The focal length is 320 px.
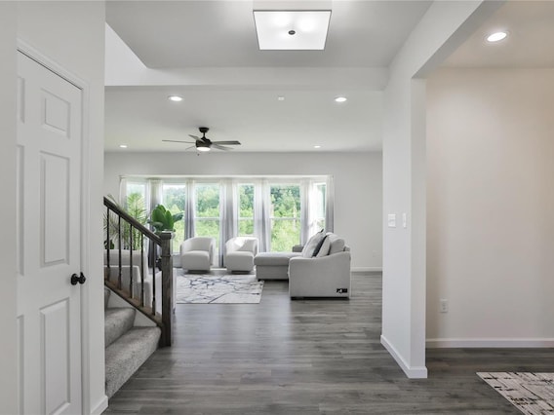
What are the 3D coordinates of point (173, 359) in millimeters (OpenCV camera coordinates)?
(-901, 1319, 2772)

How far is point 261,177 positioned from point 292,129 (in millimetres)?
2569

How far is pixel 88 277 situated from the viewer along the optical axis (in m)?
1.88

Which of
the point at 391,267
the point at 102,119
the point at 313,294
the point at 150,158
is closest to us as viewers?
the point at 102,119

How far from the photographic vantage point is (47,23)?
1.59 meters

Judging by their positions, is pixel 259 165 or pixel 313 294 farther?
pixel 259 165

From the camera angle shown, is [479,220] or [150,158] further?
[150,158]

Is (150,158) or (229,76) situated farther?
(150,158)

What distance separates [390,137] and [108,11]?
2.46m

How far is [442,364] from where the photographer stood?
109 inches

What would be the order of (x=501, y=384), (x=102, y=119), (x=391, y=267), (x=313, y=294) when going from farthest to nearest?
(x=313, y=294) → (x=391, y=267) → (x=501, y=384) → (x=102, y=119)

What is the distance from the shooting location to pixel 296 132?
5.59 meters

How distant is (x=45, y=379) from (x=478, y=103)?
391 centimetres

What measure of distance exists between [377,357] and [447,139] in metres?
2.09

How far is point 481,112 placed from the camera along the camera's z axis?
3.16 m

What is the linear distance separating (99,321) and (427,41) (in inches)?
113

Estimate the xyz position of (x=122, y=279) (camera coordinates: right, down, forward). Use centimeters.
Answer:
(-156, 72, 321)

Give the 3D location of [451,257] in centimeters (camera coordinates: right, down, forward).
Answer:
(164, 47, 314)

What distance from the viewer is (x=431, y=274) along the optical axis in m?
3.13

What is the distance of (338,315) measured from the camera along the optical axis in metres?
4.14

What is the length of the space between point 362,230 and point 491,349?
452cm

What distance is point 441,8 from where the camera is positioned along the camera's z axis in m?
2.10

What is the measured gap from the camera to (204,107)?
14.0 feet
